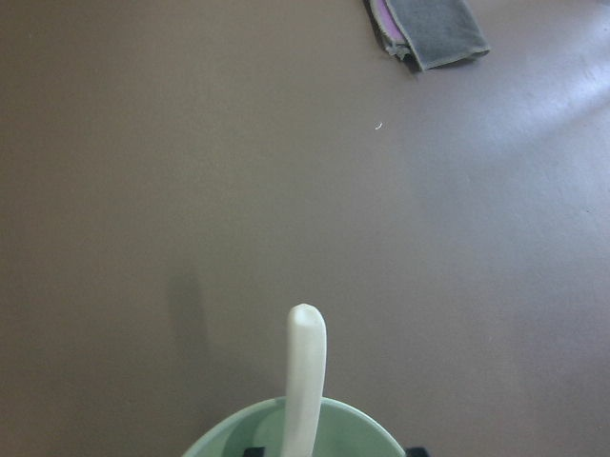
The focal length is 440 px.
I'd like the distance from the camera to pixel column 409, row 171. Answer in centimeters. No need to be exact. 35 cm.
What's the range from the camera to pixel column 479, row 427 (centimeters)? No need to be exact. 30 cm.
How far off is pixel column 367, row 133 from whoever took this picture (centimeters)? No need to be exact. 34 cm.
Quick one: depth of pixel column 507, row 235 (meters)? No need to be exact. 0.37 m.
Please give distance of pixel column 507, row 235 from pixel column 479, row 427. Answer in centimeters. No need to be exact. 16 cm.
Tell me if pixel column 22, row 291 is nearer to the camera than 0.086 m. No.
